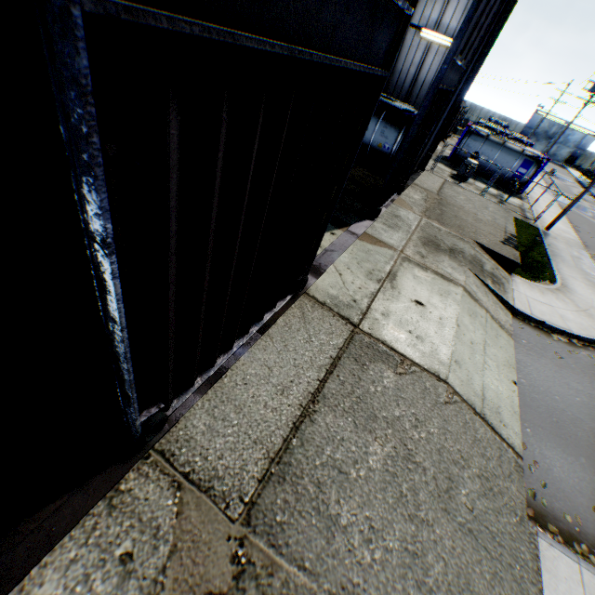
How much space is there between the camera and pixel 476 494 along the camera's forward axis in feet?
16.5

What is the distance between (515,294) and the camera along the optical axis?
1155 centimetres

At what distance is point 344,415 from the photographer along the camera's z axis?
515 centimetres

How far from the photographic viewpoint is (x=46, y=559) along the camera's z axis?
9.93 ft

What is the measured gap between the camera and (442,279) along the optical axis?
31.7 ft

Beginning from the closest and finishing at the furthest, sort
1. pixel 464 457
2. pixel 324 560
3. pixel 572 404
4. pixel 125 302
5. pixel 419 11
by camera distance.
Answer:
pixel 125 302 → pixel 324 560 → pixel 464 457 → pixel 572 404 → pixel 419 11

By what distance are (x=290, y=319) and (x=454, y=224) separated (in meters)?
11.1

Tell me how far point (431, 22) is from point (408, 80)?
248 cm

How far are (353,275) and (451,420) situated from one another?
418 centimetres

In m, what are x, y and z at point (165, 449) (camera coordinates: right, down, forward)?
(-1.79, 2.05, 4.01)

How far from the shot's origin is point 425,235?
11.8 metres

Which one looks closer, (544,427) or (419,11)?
(544,427)

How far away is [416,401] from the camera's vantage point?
582 cm

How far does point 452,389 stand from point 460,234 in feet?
29.6

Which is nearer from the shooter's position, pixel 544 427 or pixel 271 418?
pixel 271 418

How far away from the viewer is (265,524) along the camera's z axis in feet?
12.3

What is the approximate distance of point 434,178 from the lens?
62.2 ft

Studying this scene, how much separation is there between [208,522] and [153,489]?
78 cm

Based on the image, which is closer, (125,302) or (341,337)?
(125,302)

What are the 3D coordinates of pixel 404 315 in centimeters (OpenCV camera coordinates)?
(277, 47, 769)

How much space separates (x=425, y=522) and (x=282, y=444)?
2325mm

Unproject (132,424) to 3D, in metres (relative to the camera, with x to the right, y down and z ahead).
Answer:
(-1.99, 1.53, 3.58)

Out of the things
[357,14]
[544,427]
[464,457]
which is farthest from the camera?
[544,427]
